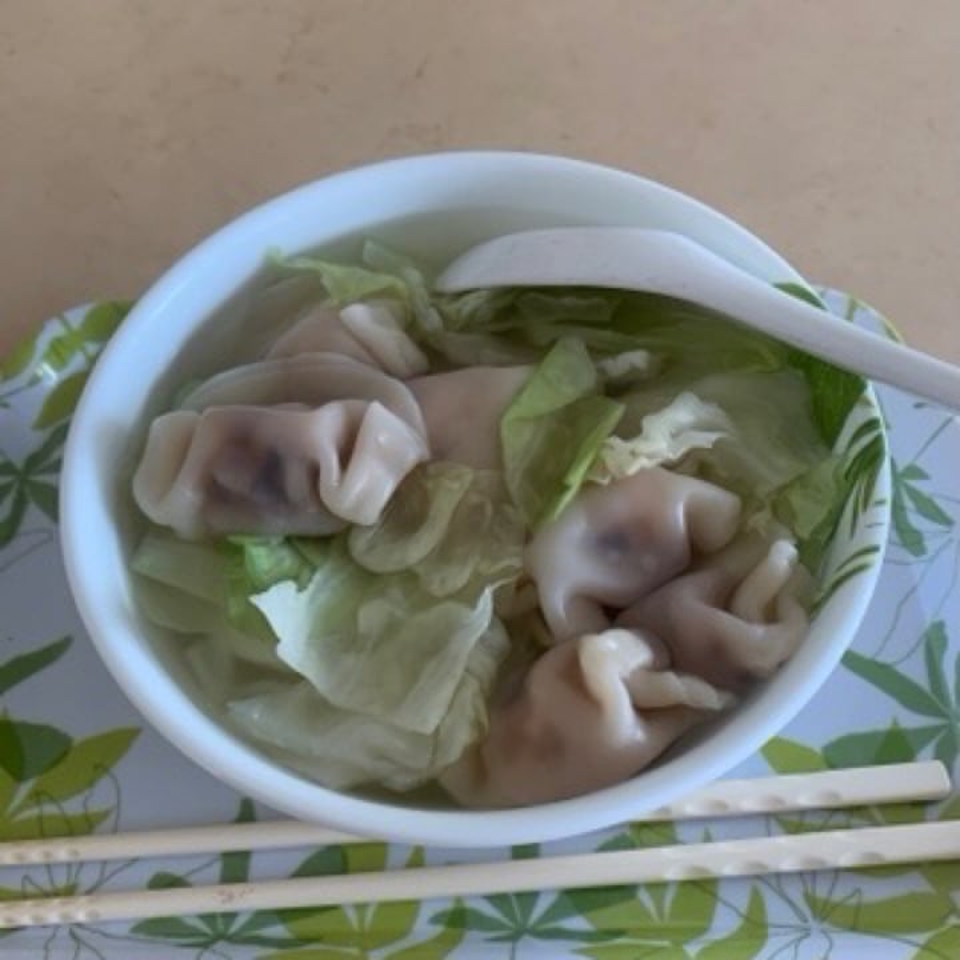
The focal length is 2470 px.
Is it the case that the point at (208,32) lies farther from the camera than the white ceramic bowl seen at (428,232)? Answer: Yes.
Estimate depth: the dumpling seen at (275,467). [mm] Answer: 511 millimeters.
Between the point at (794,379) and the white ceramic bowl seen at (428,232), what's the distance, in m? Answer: 0.092 meters.
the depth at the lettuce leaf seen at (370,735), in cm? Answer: 49.5 centimeters.
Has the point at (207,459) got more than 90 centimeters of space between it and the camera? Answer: No.
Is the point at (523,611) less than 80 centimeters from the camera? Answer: Yes.
